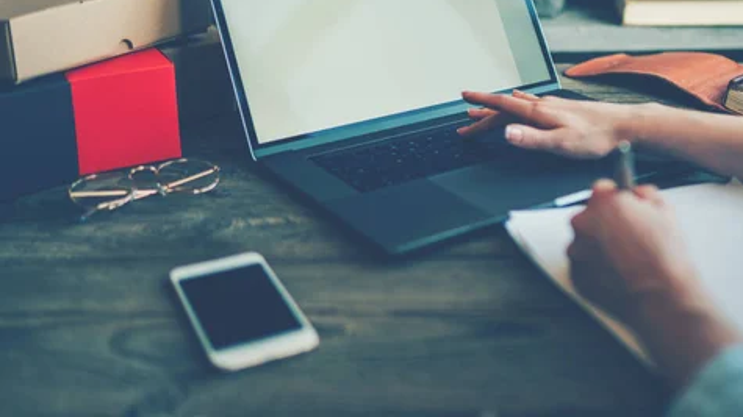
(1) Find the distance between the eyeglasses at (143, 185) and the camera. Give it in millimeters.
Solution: From the lens, the eyeglasses at (143, 185) is about 1243 mm away.
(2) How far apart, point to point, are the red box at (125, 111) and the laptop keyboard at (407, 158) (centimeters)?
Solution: The distance from the red box at (125, 111) to the laptop keyboard at (407, 158) is 26.1 cm.
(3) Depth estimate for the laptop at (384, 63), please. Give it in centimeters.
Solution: The distance from the camera to the laptop at (384, 63) is 139.4 cm.
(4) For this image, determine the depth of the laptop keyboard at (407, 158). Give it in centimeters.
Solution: Looking through the camera, the laptop keyboard at (407, 158) is about 127.4 cm away.
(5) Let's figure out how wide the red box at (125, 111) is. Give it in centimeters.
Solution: The width across the red box at (125, 111) works out to 11.5 cm.
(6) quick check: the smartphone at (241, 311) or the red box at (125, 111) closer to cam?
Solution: For the smartphone at (241, 311) versus the red box at (125, 111), closer to the camera is the smartphone.
